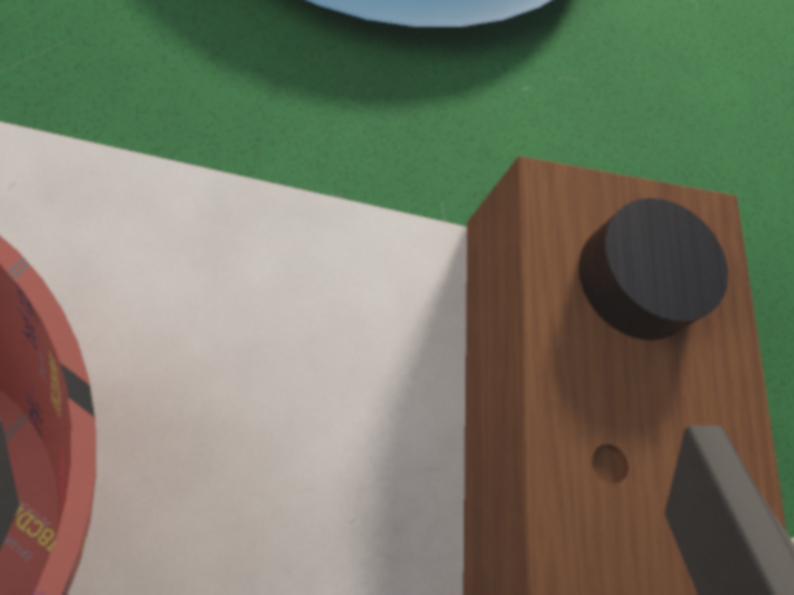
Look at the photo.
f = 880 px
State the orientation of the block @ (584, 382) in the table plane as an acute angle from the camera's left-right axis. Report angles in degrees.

87

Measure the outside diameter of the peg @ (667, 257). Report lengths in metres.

0.040

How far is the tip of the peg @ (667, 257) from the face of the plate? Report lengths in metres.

0.018

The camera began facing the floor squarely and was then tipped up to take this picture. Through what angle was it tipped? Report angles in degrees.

26

